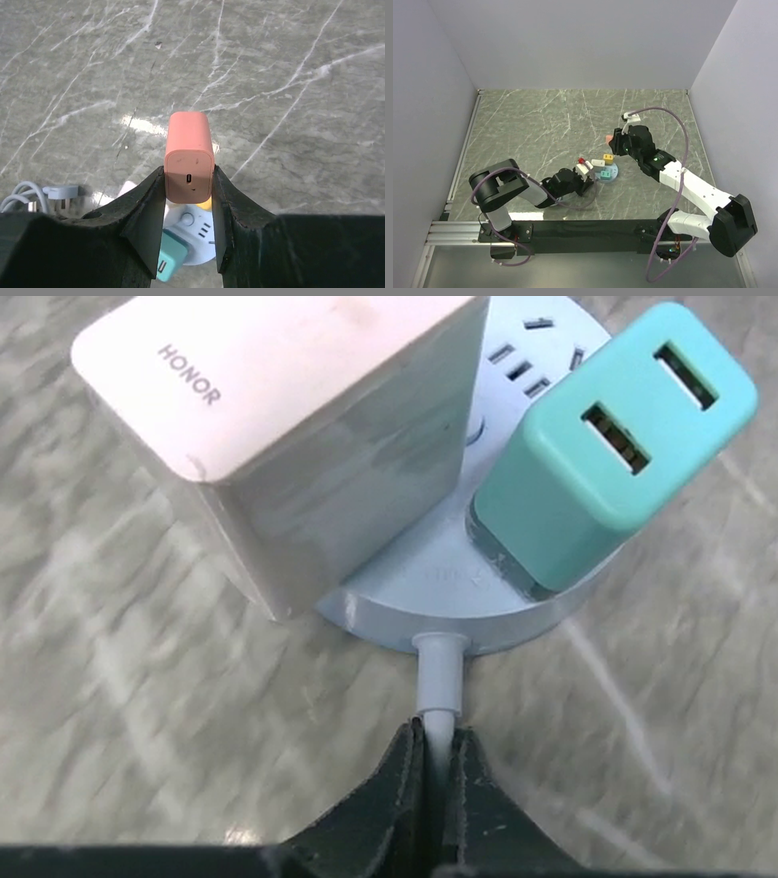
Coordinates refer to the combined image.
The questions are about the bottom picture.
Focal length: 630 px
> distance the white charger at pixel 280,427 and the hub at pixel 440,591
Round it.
6 cm
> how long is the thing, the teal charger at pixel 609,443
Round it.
6 cm
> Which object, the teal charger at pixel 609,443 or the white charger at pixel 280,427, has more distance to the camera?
The teal charger
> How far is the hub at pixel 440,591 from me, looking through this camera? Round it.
14 cm
